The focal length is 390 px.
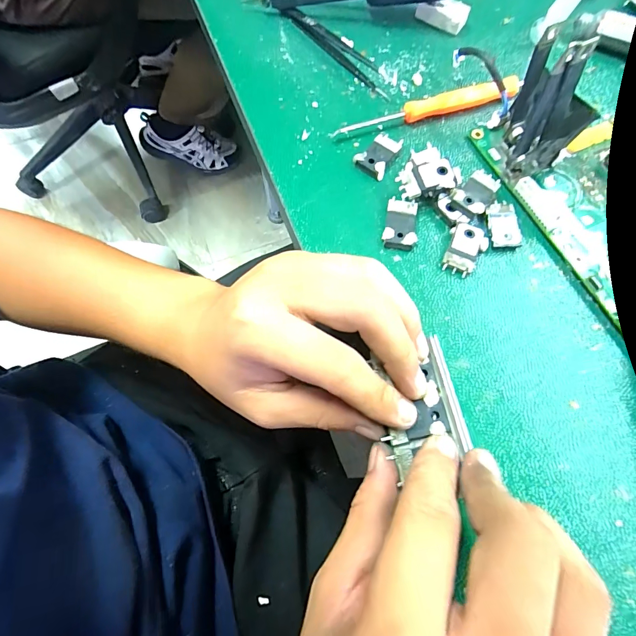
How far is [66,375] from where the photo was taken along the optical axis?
361mm

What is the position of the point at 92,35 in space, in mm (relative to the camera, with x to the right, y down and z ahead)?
(-412, -515, 704)

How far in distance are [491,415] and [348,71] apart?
0.233 meters

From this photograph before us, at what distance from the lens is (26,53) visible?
2.303ft

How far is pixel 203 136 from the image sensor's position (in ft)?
3.531

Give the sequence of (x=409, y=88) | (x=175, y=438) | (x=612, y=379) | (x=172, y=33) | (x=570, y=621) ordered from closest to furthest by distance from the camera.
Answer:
(x=570, y=621)
(x=612, y=379)
(x=409, y=88)
(x=175, y=438)
(x=172, y=33)

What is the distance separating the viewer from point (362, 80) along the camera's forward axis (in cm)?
25.7

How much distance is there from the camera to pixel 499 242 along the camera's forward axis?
0.699ft

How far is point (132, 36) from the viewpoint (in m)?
0.798

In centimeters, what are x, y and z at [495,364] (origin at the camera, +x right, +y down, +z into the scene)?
(8.9, 2.3, 19.4)

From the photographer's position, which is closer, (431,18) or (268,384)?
(268,384)

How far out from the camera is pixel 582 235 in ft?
0.709

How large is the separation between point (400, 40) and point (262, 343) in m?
0.255

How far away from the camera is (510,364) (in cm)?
19.4

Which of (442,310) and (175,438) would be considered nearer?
(442,310)

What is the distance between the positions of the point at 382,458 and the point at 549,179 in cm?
19.2

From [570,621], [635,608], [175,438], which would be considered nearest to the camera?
[570,621]

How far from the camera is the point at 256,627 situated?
0.306 metres

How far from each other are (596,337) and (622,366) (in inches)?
0.70

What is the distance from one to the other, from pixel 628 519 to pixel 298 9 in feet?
1.169

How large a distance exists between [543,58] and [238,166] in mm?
1074

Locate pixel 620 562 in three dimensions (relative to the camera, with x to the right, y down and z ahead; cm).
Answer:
(12.9, 10.4, 16.4)

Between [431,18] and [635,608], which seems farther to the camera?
[431,18]
